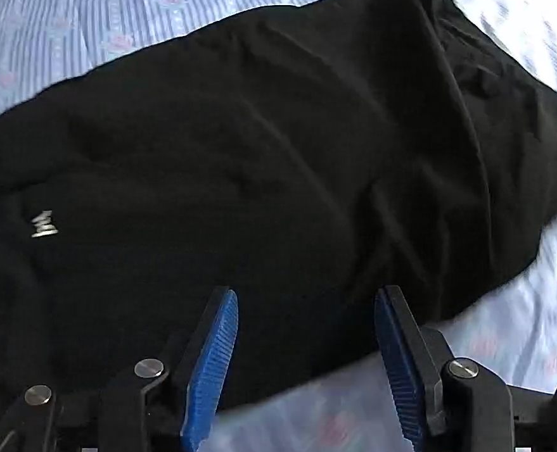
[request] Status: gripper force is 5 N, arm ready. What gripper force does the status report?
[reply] The reported gripper force is 5 N.
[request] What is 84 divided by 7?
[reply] It's 12.
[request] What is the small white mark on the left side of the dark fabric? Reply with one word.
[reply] Logo
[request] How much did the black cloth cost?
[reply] Can't tell from the photo.
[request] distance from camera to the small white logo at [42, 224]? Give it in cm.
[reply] The small white logo at [42, 224] sits about 18.9cm away.
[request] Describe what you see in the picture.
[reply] A piece of black fabric with a small white logo lies on a pale bluish floral cloth, with two black and blue gripper fingers at the bottom edge.
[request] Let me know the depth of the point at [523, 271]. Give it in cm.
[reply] 20.0cm.
